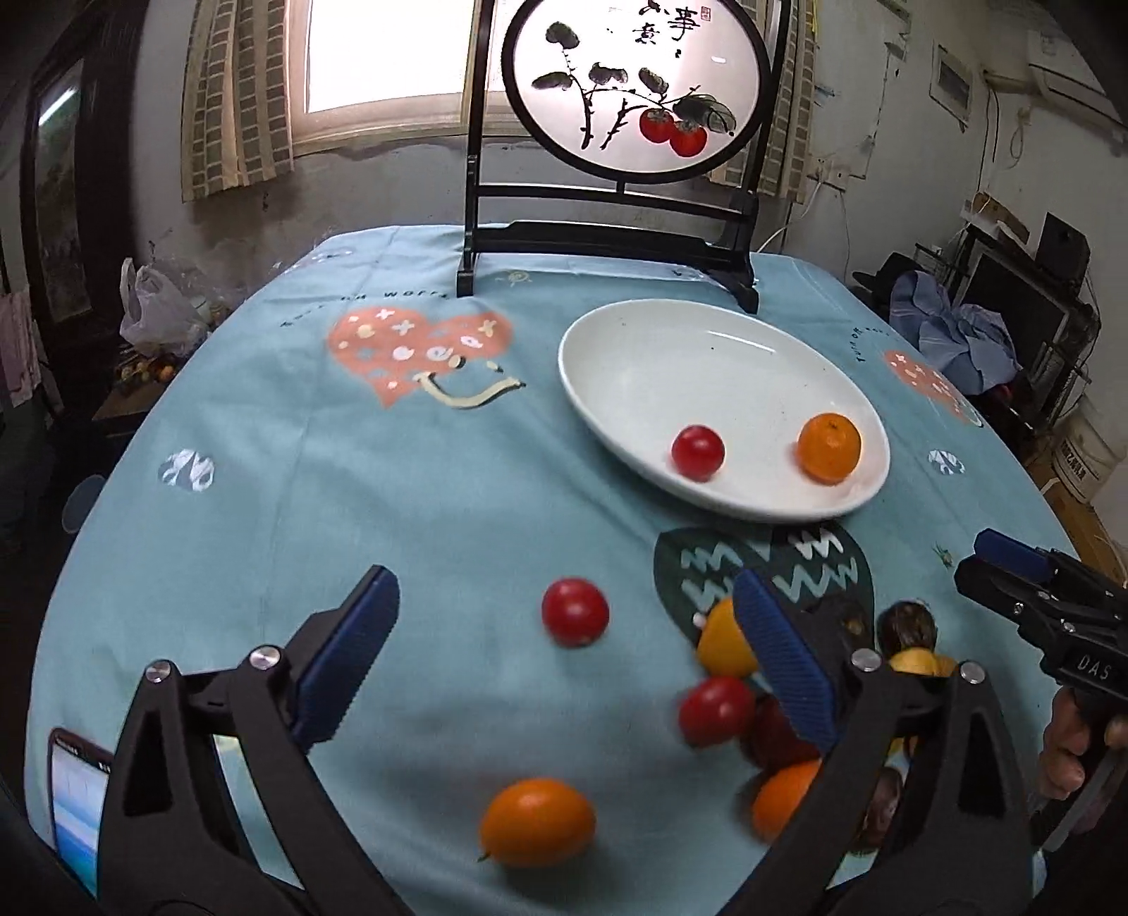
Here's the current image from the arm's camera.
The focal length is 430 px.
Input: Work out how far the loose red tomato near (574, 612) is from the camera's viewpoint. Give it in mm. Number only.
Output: 168
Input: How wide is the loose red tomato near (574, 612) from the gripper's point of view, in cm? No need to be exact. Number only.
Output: 3
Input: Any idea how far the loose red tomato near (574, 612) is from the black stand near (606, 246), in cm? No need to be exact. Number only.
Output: 44
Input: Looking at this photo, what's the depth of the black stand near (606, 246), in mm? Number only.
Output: 483
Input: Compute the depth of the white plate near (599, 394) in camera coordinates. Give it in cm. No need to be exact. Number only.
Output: 30
